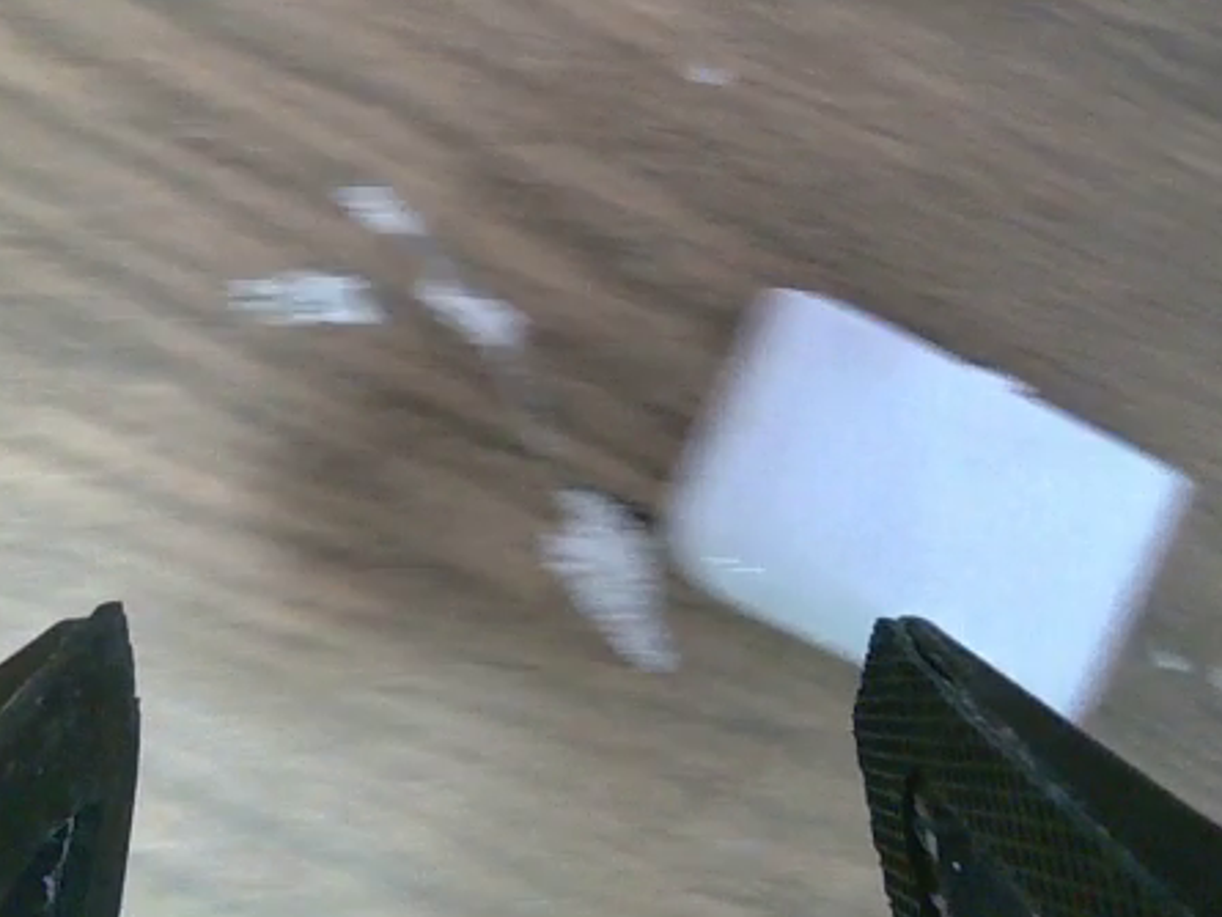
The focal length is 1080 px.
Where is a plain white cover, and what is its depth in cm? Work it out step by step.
Location: (869, 476)
Endpoints: (708, 416), (1132, 617)
Span in pixels = sqrt((1132 - 708)^2 + (617 - 416)^2) = 469 px
True span ≈ 5.5 cm
Distance from the camera = focal length * true span / span in pixels = 1080 * 5.5 / 469 = 12.7 cm
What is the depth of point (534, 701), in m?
0.130
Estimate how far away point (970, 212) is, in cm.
13.4
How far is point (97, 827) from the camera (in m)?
0.087
